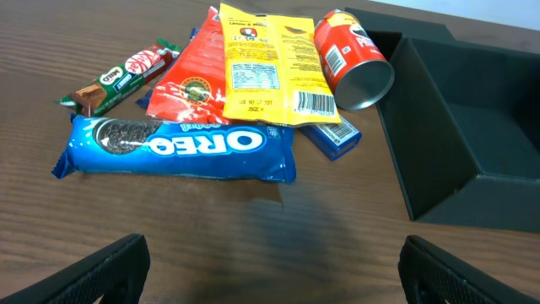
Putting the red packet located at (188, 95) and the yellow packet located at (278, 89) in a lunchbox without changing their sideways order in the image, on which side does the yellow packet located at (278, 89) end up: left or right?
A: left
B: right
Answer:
B
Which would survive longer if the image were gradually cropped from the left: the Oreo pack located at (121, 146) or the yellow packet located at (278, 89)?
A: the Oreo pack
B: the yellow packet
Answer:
B
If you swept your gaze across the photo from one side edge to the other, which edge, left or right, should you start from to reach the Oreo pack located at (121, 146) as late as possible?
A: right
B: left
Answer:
A
